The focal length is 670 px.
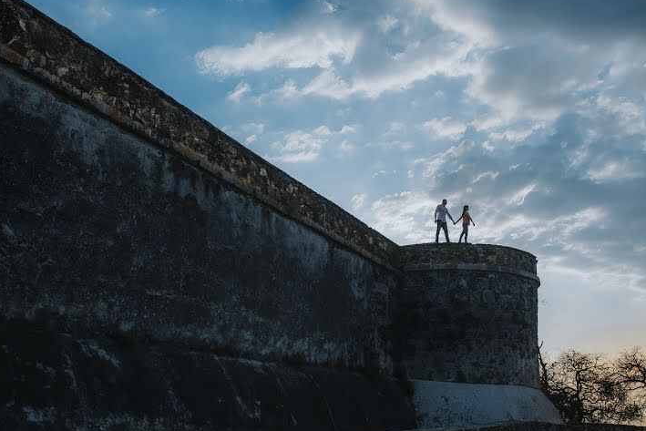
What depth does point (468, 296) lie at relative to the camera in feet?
40.9

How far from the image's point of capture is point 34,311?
536 centimetres

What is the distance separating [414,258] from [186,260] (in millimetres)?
6712

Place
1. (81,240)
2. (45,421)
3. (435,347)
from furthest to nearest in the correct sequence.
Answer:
(435,347)
(81,240)
(45,421)

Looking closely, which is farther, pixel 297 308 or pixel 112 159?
pixel 297 308

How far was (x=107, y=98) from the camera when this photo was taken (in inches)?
247

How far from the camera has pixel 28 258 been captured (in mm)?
5369

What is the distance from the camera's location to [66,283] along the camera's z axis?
5676 mm

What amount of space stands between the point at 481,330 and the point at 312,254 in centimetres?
441

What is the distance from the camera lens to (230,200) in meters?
7.86

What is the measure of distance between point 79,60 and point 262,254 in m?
3.29

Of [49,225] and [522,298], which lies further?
[522,298]

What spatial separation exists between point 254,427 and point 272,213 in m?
2.77

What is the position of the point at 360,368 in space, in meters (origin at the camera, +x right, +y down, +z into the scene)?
(0.61, 2.47, 10.84)

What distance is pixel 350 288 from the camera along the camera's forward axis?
10753 mm

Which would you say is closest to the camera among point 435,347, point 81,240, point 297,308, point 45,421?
point 45,421

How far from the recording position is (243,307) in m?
7.86

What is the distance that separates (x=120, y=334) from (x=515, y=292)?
28.2 ft

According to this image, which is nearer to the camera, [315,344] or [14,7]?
[14,7]

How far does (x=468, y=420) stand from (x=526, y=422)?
5.64 ft

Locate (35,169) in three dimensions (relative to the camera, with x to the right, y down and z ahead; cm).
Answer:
(-232, -37, 551)

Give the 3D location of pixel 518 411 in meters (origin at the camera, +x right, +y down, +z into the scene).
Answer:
(3.56, 3.56, 12.12)

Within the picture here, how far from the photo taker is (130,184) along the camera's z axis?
21.2 feet
